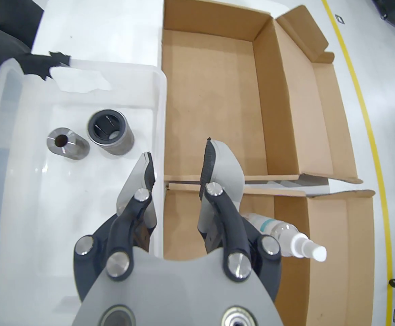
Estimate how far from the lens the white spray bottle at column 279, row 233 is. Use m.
Close to 0.201 meters.
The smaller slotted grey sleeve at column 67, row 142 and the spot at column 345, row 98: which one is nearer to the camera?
The smaller slotted grey sleeve at column 67, row 142 is nearer the lens.
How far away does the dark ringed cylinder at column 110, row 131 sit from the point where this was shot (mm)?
It's 242 millimeters away.
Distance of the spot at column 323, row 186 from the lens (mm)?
It's 350 millimeters away.
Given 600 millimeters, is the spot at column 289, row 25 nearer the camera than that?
Yes
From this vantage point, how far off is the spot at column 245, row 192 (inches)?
I'd estimate 9.1 inches.
